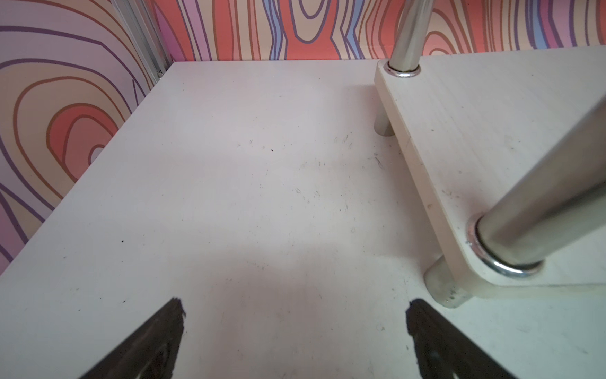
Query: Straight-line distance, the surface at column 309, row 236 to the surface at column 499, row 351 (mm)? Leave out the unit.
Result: 131
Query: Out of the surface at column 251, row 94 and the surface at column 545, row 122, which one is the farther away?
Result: surface at column 251, row 94
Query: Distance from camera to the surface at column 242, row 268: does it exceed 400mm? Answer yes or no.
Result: No
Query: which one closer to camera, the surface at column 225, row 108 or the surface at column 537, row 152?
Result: surface at column 537, row 152
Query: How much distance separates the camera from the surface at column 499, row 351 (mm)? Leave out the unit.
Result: 145
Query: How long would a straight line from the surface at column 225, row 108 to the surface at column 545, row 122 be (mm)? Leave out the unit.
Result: 303
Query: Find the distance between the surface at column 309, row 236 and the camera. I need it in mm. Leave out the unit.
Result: 190
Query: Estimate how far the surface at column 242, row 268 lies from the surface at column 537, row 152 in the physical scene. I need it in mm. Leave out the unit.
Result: 206
